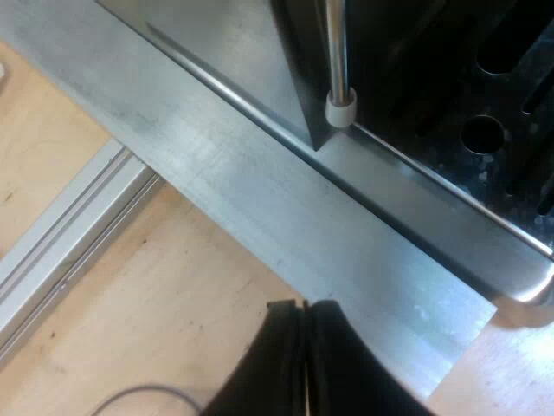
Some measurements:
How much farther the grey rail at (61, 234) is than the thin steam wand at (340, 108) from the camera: 7.4cm.
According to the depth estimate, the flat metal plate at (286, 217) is 24.8cm from the camera.
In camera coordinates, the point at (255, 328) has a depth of 28.9cm.
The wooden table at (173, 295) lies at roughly 30.0cm from the camera.
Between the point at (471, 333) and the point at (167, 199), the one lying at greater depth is the point at (167, 199).
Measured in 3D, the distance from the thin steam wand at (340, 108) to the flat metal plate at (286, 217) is 5.9cm.
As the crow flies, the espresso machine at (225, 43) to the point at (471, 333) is 16.4cm.
